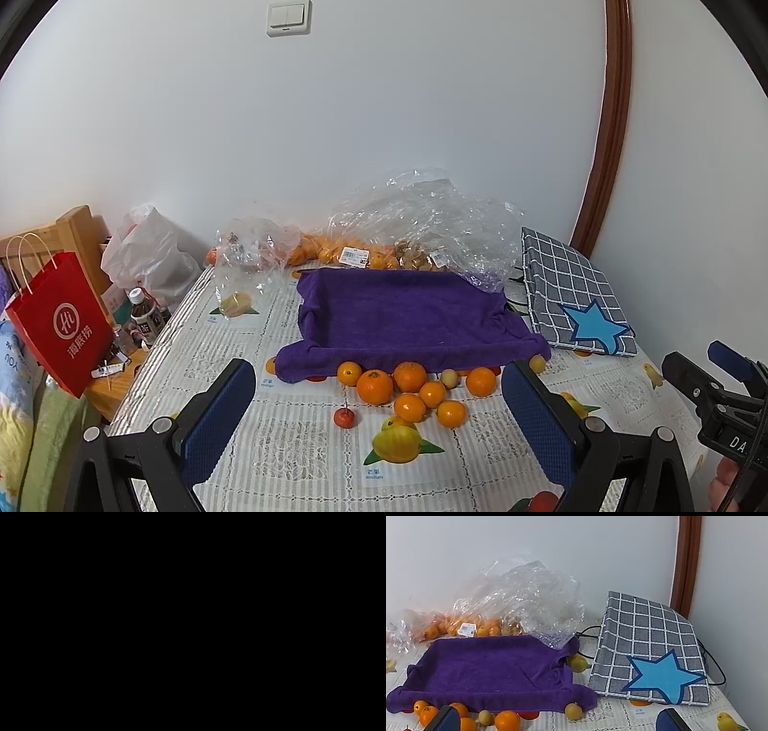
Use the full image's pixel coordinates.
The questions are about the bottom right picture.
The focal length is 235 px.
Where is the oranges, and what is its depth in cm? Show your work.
Location: (508, 721)
Edges: (493, 723), (521, 723)
Apparent size = 521 − 493 = 28 px
Physical size ≈ 4.2 cm
Distance from the camera = focal length × physical size / apparent size = 235 × 4.2 / 28 = 35.2 cm
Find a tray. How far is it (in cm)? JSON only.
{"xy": [493, 672], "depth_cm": 47.7}
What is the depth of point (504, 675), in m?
0.469
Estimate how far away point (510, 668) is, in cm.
49.0
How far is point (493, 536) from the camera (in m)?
0.594
